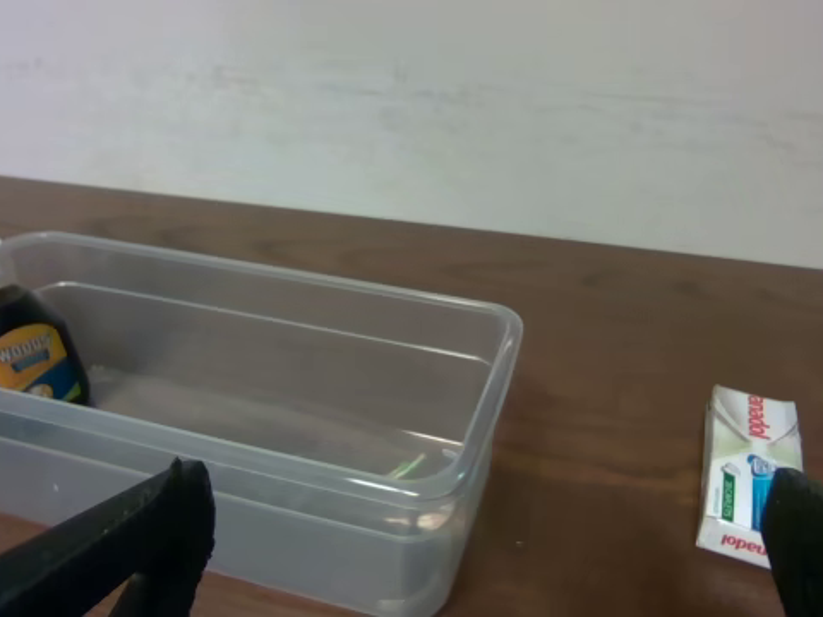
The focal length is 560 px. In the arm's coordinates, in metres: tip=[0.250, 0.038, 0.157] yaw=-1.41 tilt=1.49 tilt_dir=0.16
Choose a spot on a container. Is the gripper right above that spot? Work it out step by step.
Container: pixel (311, 379)
Where the gripper would land: below the picture
Error right in the picture ≈ -0.111 m
Error up in the picture ≈ 0.218 m
Picture right, in the arm's axes = (cos(yaw), sin(yaw)) = (cos(-1.41), sin(-1.41)) = (0.160, -0.987)
Picture up, in the arm's axes = (-sin(yaw), cos(yaw)) = (0.987, 0.160)
Move = error right × picture right + error up × picture up = -0.111 × (0.160, -0.987) + 0.218 × (0.987, 0.160) = (0.197, 0.144) m
Target = tip + move = (0.250, 0.038) + (0.197, 0.144) = (0.447, 0.182) m
Length of the move = √(0.197² + 0.144²) = 0.244 m
Lined up (within 0.02 m)? 0.244 ≥ 0.02, so no
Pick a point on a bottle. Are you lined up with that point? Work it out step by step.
Bottle: pixel (14, 352)
Where the gripper would land: below the picture
Error right in the picture ≈ -0.257 m
Error up in the picture ≈ 0.183 m
Picture right, in the arm's axes = (cos(yaw), sin(yaw)) = (cos(-1.41), sin(-1.41)) = (0.160, -0.987)
Picture up, in the arm's axes = (-sin(yaw), cos(yaw)) = (0.987, 0.160)
Move = error right × picture right + error up × picture up = -0.257 × (0.160, -0.987) + 0.183 × (0.987, 0.160) = (0.140, 0.283) m
Target = tip + move = (0.250, 0.038) + (0.140, 0.283) = (0.390, 0.321) m
Length of the move = √(0.140² + 0.283²) = 0.316 m
Lined up (within 0.02 m)? 0.316 ≥ 0.02, so no
